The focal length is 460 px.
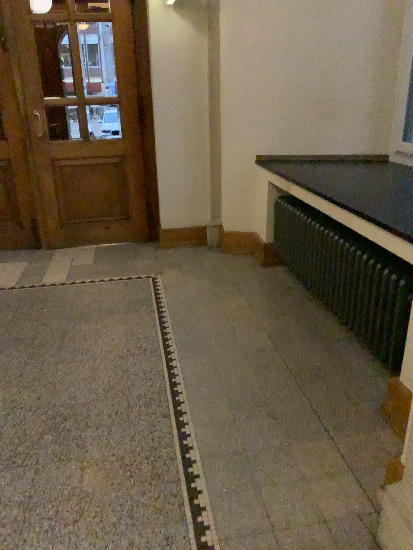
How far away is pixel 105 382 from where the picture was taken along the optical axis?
8.19 feet

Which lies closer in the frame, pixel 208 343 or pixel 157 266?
pixel 208 343

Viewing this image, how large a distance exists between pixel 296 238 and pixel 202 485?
2053 mm

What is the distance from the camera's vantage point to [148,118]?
4.53m

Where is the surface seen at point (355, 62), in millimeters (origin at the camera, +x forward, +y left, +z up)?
(3670, -1203, 1666)

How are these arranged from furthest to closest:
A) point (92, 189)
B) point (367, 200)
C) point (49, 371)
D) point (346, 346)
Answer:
point (92, 189), point (367, 200), point (346, 346), point (49, 371)

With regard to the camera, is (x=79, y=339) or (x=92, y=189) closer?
(x=79, y=339)

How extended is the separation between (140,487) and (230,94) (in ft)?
10.8

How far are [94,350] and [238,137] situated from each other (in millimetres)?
2373

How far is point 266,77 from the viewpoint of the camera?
388cm

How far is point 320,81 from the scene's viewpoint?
3783 mm

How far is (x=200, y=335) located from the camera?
296cm

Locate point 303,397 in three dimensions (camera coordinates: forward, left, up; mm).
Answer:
(2330, -500, -658)

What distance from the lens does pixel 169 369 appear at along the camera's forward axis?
2.60m

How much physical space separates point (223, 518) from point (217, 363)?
1029mm

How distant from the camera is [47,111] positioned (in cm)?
426

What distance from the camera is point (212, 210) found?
14.9 feet

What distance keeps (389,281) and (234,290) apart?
5.24 feet

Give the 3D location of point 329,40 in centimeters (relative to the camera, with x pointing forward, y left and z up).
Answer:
(367, -99, 184)

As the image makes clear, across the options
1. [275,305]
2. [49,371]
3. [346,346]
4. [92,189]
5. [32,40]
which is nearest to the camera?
[49,371]

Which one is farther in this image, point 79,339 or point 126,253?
point 126,253

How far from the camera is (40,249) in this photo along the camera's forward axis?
4695 millimetres

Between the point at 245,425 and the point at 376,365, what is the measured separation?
88cm
